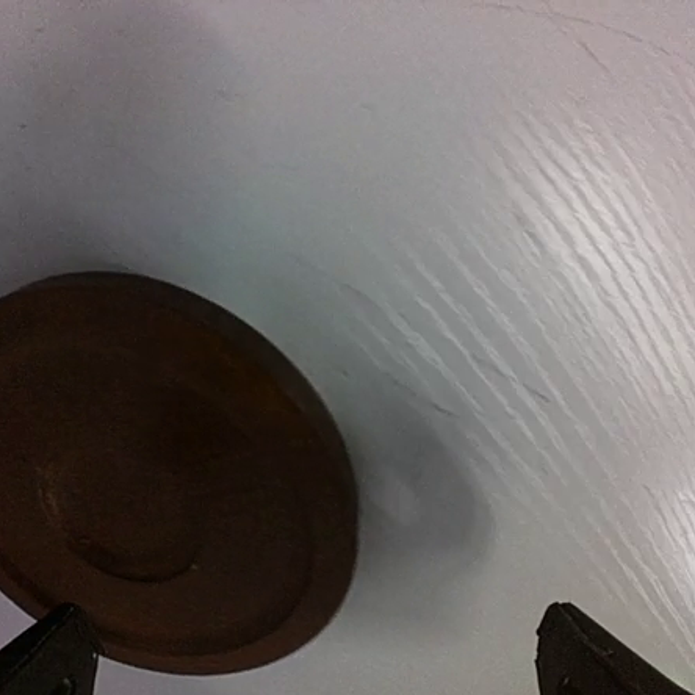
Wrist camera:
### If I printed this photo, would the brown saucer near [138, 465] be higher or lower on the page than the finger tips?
higher

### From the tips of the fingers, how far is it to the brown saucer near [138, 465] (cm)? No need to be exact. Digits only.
5

